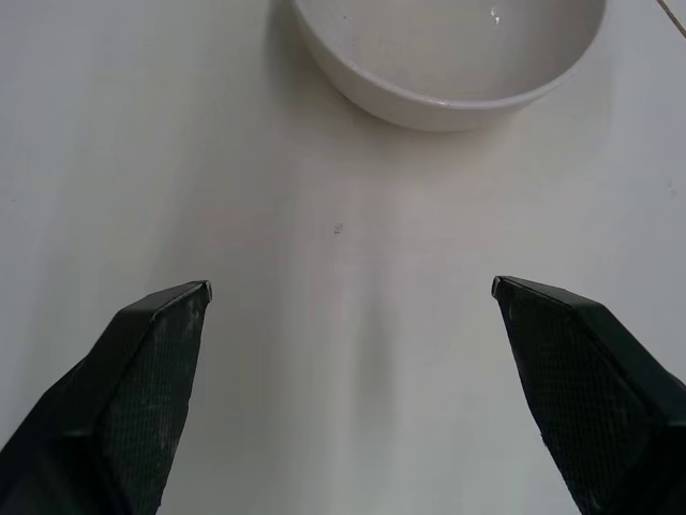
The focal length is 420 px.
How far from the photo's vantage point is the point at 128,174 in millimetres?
197

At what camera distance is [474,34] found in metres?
0.219

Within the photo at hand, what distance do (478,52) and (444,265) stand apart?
0.372ft

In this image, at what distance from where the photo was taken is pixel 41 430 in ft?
0.183

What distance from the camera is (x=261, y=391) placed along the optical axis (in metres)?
0.178

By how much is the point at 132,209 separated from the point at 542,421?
0.183 m

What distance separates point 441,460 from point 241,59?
0.694ft

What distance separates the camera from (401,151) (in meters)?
0.208

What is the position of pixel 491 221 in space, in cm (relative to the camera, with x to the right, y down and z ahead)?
(7.4, -1.7, 20.3)

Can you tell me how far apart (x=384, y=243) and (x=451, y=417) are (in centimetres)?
8.2

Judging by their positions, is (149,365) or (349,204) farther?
(349,204)

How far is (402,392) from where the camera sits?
0.182 meters

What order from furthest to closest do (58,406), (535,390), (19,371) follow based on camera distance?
(19,371) → (535,390) → (58,406)

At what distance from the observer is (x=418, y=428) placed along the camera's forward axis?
0.179 meters

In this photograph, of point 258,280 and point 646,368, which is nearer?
point 646,368

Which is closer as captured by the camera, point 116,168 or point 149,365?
point 149,365

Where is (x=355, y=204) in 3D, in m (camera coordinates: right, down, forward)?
(0.009, -0.025, 0.202)

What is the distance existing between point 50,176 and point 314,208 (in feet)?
0.406

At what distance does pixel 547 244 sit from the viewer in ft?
0.663

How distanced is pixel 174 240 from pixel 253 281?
0.134 feet

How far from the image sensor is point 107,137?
20.0cm

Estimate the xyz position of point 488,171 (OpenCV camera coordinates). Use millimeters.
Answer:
(75, -43, 209)

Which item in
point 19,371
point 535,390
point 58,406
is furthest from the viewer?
point 19,371
